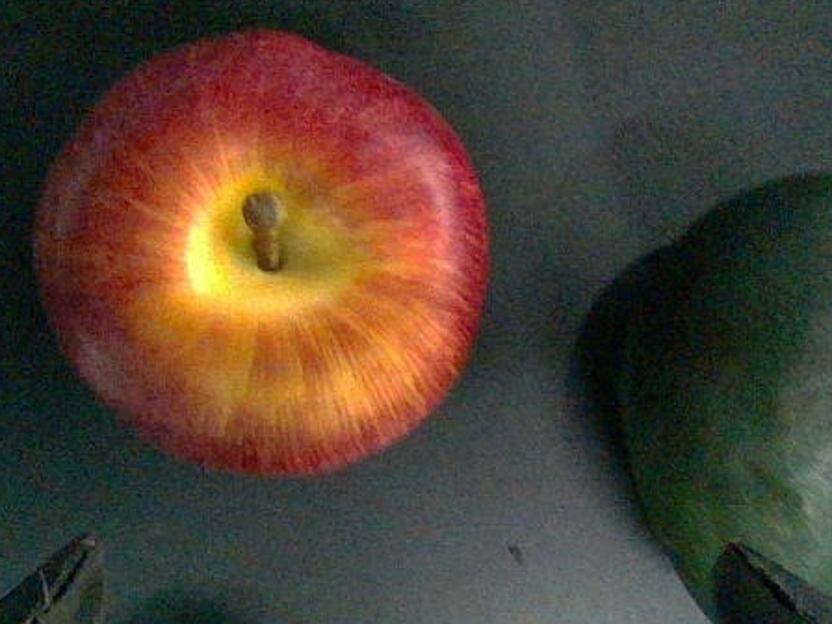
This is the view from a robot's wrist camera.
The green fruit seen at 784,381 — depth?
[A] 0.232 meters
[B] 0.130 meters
B
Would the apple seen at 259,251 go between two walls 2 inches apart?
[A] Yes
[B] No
B
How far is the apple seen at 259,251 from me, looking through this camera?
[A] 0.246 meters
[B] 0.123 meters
B
